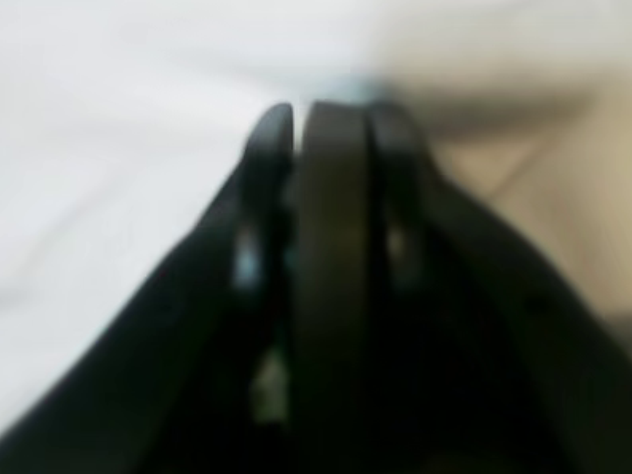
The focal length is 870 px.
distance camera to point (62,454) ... 0.07 m
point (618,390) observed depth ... 0.07 m
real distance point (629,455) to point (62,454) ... 0.04 m
